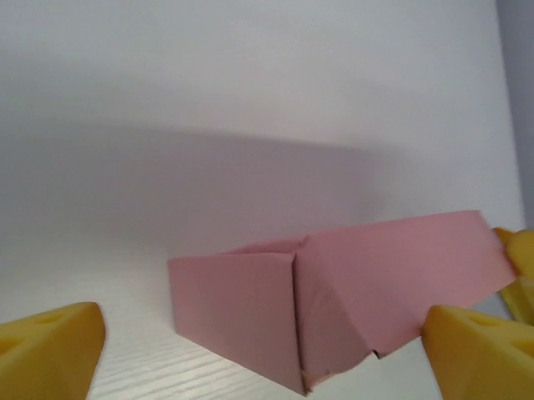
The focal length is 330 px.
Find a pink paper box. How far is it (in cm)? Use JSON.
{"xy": [295, 308], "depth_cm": 10.0}
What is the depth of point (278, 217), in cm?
22.4
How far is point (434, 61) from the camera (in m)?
0.391
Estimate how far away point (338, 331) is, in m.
0.091
